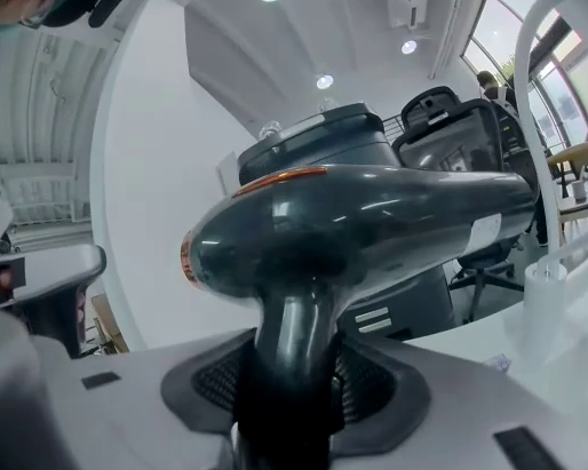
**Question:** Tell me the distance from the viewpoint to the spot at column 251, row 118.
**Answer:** The depth is 545.0 cm.

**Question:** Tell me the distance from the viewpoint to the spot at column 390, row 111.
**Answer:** The depth is 502.4 cm.

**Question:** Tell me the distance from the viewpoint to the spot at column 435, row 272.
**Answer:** The depth is 42.2 cm.

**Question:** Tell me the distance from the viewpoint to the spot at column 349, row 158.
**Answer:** The depth is 46.0 cm.

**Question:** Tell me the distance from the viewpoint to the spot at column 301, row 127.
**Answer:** The depth is 41.5 cm.

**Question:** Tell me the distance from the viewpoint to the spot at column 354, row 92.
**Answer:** The depth is 485.2 cm.

